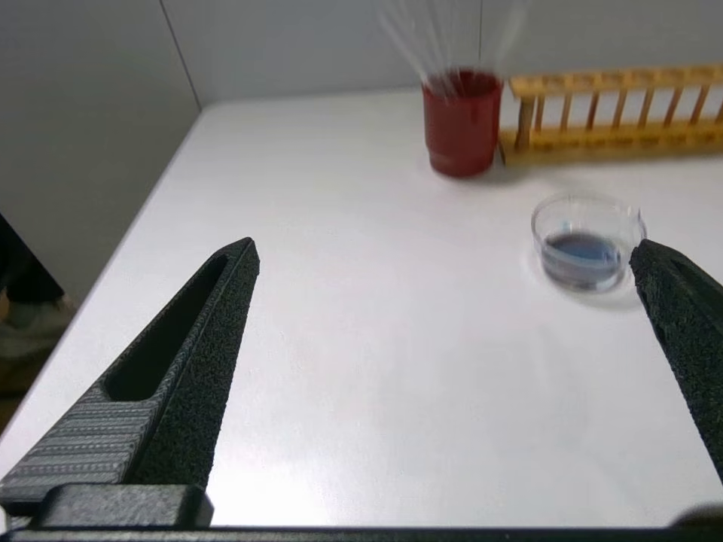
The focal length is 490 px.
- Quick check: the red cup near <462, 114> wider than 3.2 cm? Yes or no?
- yes
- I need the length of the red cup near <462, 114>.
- 0.111 m
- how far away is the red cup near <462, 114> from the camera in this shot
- 0.465 m
